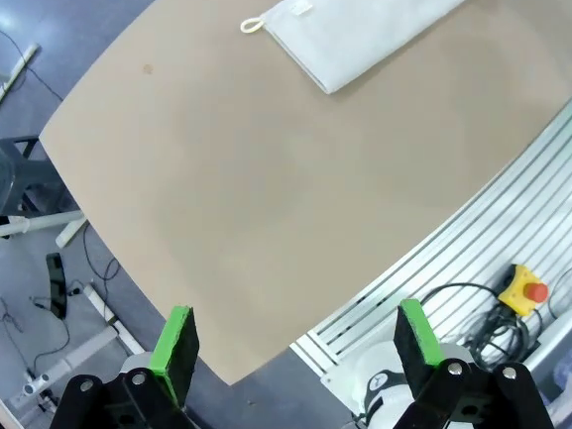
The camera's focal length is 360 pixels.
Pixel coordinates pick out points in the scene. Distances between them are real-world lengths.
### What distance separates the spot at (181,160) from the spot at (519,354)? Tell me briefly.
roughly 30.3 inches

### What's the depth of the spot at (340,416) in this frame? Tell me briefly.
Roughly 59.2 inches.

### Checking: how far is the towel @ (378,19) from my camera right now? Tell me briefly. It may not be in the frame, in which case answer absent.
Somewhere near 19.1 inches.

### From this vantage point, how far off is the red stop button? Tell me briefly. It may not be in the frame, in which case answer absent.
21.4 inches from the camera.

